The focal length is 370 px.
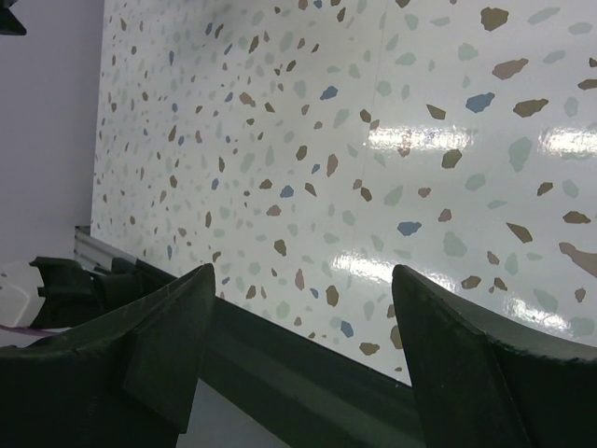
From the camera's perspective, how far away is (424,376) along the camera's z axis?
0.356ft

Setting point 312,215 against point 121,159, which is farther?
point 121,159

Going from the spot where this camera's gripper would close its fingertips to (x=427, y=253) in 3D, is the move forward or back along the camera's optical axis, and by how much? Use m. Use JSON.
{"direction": "forward", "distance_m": 0.130}

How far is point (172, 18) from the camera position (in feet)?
1.672

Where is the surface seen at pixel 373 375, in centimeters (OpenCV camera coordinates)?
(5.7, 12.3, 30.7)

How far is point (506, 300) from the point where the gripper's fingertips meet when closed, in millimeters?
168

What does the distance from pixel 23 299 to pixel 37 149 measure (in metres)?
0.378

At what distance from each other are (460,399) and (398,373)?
0.228m

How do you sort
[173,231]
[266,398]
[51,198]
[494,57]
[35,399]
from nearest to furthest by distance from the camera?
[35,399] → [494,57] → [266,398] → [173,231] → [51,198]

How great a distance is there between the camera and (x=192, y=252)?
1.575ft

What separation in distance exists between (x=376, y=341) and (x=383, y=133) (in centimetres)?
17.3

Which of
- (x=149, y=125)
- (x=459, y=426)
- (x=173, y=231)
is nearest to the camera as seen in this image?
(x=459, y=426)

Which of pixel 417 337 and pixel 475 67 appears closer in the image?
pixel 417 337

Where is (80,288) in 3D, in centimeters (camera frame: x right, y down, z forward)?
(-28.4, 7.5, 45.8)

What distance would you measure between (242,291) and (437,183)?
0.802ft

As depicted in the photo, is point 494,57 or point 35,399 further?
point 494,57

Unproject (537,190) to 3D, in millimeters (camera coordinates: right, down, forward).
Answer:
(148, -25, 232)

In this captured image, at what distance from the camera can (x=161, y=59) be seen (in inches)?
20.78

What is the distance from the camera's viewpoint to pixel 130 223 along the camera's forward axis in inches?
23.40

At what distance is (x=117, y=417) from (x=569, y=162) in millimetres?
260

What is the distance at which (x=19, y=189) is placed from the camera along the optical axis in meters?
0.651

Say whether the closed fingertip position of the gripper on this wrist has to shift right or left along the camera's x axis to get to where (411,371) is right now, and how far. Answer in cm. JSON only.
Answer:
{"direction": "right", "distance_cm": 3.7}

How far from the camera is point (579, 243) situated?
0.219 m

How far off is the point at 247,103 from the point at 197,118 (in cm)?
9.8

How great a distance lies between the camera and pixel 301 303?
36.0cm

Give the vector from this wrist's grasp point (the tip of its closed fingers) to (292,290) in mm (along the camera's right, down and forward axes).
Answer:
(-12, 43, 219)

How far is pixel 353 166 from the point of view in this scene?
32.1 centimetres
